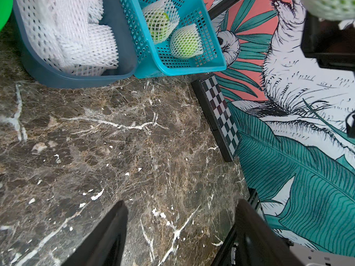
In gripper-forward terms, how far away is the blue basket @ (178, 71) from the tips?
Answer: Approx. 26.9 centimetres.
